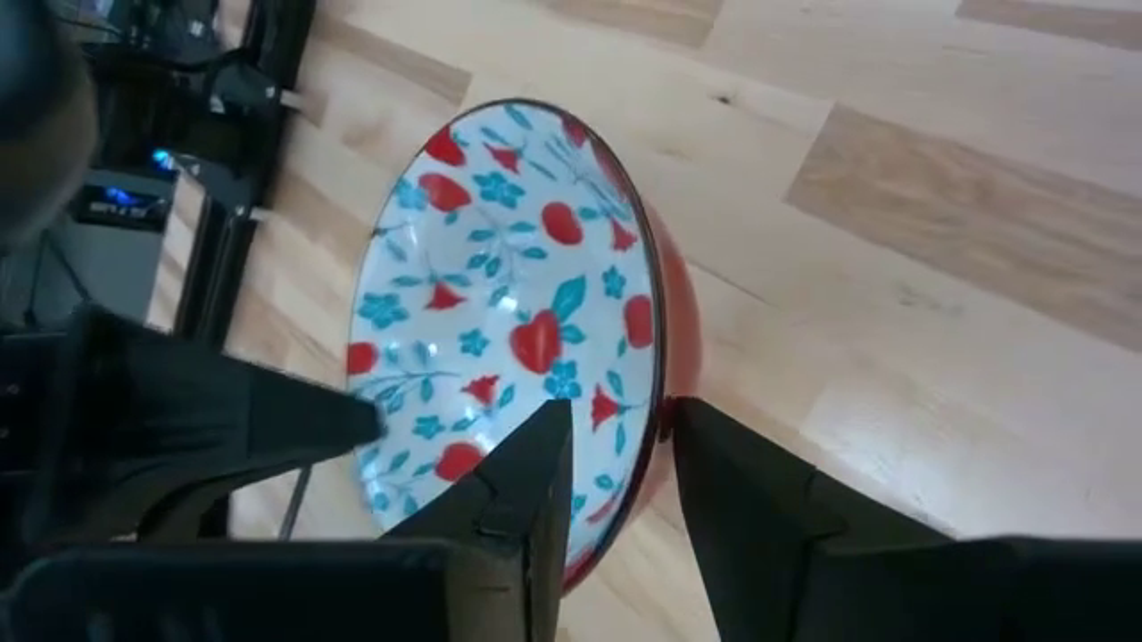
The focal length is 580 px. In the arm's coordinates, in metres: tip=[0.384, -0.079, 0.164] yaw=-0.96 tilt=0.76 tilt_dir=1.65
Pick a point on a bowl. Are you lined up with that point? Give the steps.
Bowl: at (525, 305)
Spot straight below the gripper: (862, 374)
Gap right in the picture ≈ -0.062 m
Gap up in the picture ≈ 0.026 m
Picture right, in the arm's axes = (cos(yaw), sin(yaw)) = (cos(-0.96), sin(-0.96)) = (0.574, -0.819)
Picture up, in the arm's axes = (-sin(yaw), cos(yaw)) = (0.819, 0.574)
Move = gap right × picture right + gap up × picture up = -0.062 × (0.574, -0.819) + 0.026 × (0.819, 0.574) = (-0.014, 0.066) m
Goal = tip + move = (0.384, -0.079) + (-0.014, 0.066) = (0.370, -0.013) m
Length of the move = √((-0.014)² + 0.066²) = 0.067 m
Lined up (within 0.02 m)? 0.067 ≥ 0.02, so no
